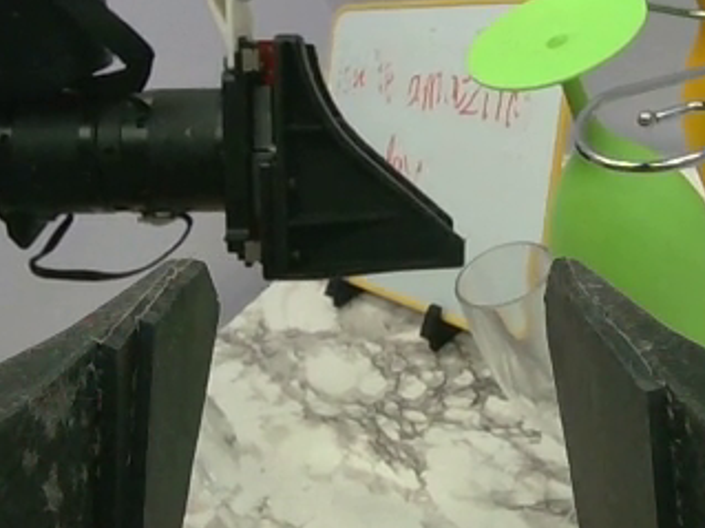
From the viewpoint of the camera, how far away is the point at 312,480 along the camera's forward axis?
2.312 ft

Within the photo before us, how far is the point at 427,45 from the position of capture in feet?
2.556

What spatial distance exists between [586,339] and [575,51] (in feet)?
0.770

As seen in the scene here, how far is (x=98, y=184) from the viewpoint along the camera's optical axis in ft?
1.201

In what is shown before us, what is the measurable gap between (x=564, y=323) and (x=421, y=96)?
68.1 centimetres

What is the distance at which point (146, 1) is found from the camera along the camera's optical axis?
0.900 metres

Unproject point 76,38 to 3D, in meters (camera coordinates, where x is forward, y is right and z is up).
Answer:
(0.349, -0.111, 0.091)

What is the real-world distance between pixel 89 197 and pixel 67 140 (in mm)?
26

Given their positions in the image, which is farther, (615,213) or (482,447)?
(482,447)

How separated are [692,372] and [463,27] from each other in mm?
687

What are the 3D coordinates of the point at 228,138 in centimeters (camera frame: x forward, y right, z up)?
(35.0, -5.0, 5.1)

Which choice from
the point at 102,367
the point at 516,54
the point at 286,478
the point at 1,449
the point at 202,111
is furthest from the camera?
the point at 286,478

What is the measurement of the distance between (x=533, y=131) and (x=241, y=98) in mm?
374

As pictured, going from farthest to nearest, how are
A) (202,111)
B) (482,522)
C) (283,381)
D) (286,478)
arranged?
1. (283,381)
2. (286,478)
3. (482,522)
4. (202,111)

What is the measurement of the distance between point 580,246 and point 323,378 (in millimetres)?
462

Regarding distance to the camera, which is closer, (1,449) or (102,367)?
(1,449)

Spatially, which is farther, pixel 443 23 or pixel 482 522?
pixel 443 23

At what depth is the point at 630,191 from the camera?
0.362 meters

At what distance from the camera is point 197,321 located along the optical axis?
14.0 centimetres

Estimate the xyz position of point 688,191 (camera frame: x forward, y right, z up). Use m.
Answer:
(0.378, 0.151, 0.032)

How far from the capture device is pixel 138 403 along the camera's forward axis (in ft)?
0.365

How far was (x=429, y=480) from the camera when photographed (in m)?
0.650

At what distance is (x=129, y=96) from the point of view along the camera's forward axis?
1.208 ft
